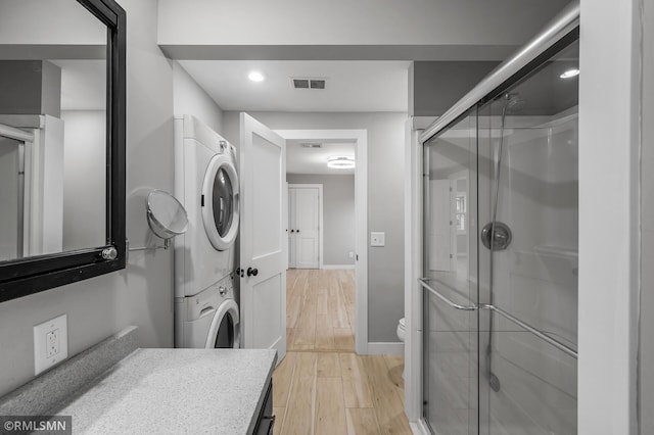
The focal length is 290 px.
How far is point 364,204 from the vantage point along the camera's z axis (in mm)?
2783

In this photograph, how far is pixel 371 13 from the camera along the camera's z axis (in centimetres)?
147

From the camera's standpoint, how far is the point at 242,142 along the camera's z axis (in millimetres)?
2080

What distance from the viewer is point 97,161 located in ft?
3.20

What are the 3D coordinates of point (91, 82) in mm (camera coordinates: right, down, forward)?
(-768, -442, 945)

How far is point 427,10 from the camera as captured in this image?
4.85ft

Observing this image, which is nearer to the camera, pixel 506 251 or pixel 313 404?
pixel 506 251

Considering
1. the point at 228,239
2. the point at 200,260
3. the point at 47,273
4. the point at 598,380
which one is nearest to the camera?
the point at 598,380

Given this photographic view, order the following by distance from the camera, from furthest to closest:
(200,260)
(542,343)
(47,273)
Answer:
1. (200,260)
2. (542,343)
3. (47,273)

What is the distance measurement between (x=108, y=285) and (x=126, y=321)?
7.7 inches

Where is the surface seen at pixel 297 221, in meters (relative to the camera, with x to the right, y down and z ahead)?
(-0.76, 0.09, 7.57)

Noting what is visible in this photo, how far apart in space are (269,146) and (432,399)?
219 centimetres

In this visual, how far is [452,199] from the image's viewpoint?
1.47 metres

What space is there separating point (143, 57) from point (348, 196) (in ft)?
21.2

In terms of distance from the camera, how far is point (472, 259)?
130 cm

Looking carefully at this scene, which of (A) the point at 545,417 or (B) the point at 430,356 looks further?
(B) the point at 430,356

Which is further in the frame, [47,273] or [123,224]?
[123,224]

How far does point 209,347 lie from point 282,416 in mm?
736

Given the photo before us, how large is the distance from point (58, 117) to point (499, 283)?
155 cm

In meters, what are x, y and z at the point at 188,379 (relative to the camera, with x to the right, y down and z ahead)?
(-0.45, 0.52, 0.94)

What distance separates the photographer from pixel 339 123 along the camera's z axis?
9.28 ft

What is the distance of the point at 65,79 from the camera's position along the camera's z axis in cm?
84

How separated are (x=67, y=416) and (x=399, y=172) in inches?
104
